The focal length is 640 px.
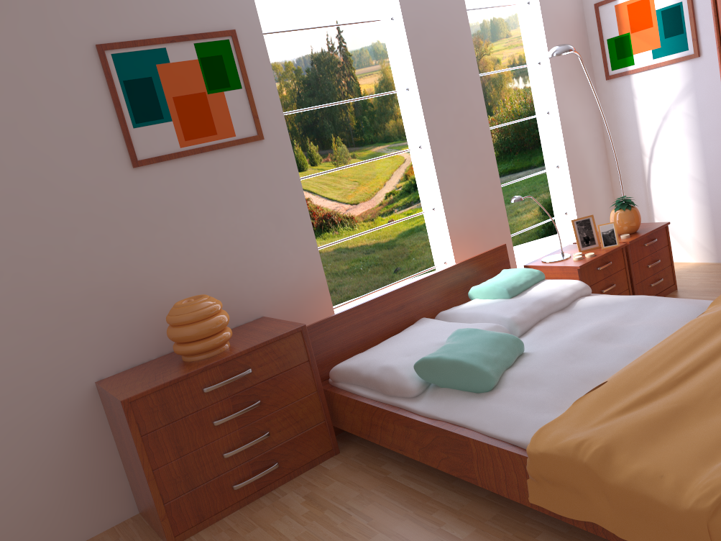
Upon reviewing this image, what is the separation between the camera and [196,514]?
2.50 metres

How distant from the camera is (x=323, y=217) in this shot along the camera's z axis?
5.69m

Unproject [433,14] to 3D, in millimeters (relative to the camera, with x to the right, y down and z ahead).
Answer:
(422, -1476, 3676)

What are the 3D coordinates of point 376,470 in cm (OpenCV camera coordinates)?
(7, 83, 265)

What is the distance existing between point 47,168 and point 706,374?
8.29ft

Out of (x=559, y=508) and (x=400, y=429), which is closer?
(x=559, y=508)

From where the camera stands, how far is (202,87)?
2.89 m

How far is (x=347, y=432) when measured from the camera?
3.07 meters

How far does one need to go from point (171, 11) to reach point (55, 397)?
5.64 feet

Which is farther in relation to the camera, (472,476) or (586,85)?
(586,85)

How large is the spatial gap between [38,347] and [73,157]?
0.78m

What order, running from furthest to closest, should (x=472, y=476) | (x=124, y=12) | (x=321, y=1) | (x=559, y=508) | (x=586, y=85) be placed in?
(x=321, y=1) > (x=586, y=85) > (x=124, y=12) > (x=472, y=476) > (x=559, y=508)

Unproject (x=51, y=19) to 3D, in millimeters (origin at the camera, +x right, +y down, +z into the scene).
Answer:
(-1231, -1001, 2537)

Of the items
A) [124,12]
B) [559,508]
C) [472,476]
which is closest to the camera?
[559,508]

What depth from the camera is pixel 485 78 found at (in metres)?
6.11

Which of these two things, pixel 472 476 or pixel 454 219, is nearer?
pixel 472 476

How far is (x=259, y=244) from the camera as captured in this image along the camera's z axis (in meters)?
3.08

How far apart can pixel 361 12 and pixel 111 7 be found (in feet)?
11.2

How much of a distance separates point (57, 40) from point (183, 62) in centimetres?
52

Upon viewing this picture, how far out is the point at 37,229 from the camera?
2525mm

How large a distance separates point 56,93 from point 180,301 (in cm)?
96

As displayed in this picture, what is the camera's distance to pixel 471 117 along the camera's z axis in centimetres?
387

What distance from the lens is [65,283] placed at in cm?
259
